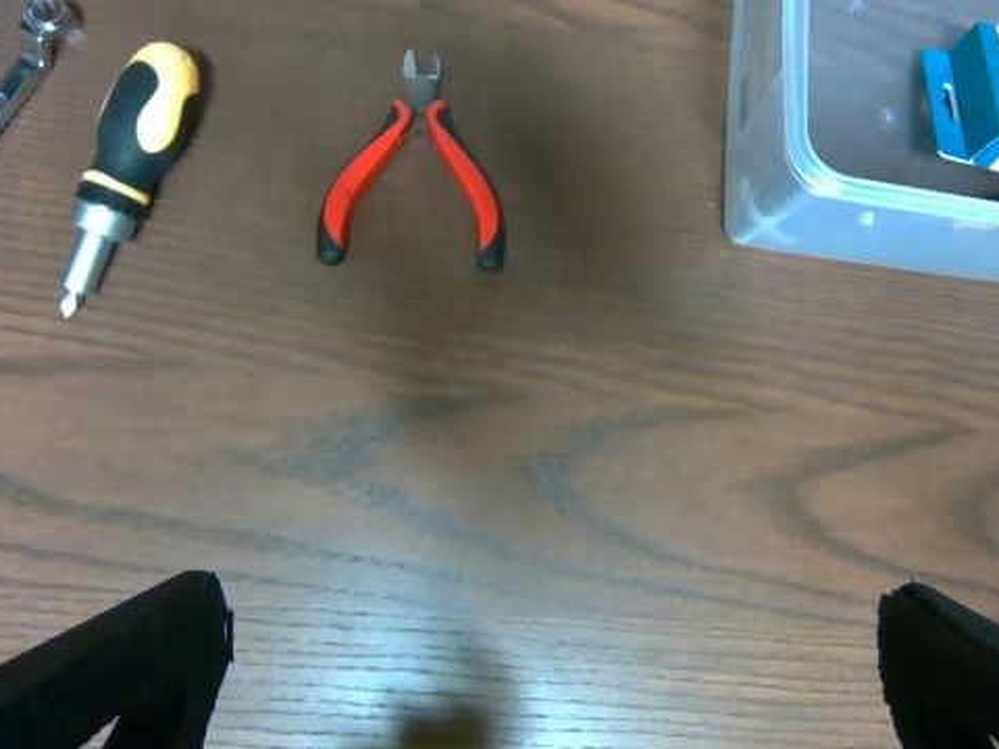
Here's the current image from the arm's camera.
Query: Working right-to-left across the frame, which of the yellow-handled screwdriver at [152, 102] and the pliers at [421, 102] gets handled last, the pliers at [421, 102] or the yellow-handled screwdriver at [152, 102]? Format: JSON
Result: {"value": "the yellow-handled screwdriver"}
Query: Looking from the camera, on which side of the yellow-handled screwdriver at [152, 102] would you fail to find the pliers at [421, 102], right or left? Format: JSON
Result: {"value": "left"}
